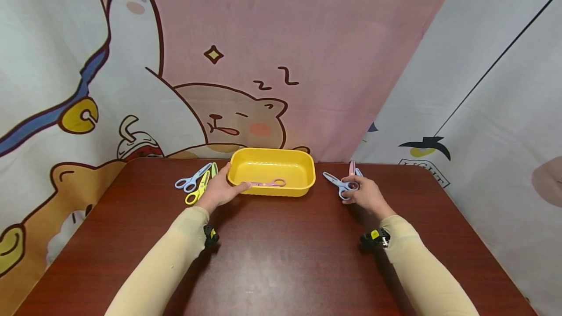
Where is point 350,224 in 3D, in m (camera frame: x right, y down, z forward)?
(0.200, 0.191, 0.546)

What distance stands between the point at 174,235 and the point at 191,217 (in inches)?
1.73

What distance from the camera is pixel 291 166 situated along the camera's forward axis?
0.65 m

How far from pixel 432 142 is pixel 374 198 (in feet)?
1.18

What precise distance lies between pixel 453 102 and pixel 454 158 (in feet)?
0.66

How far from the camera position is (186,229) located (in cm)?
37.3

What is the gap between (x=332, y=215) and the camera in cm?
56.2

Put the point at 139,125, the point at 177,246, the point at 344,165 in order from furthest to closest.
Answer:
the point at 344,165, the point at 139,125, the point at 177,246

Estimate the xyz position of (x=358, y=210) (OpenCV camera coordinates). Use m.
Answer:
(0.233, 0.159, 0.579)

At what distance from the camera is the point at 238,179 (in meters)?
0.62

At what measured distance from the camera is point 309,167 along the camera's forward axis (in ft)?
2.13

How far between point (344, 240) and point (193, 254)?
13.66 inches

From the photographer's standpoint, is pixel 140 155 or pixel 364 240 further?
pixel 140 155

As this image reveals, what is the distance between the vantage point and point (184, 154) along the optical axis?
69.6 centimetres

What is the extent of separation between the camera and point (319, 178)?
0.66 m

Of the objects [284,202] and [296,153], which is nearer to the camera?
[284,202]

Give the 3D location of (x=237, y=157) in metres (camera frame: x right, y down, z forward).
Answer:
(-0.114, -0.004, 0.631)

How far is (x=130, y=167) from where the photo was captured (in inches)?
25.60

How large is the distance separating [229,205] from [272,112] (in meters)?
0.30

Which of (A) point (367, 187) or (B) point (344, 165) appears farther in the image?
(B) point (344, 165)

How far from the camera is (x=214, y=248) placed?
47.9cm

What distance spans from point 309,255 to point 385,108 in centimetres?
45.2

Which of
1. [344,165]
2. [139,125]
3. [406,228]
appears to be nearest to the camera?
[406,228]
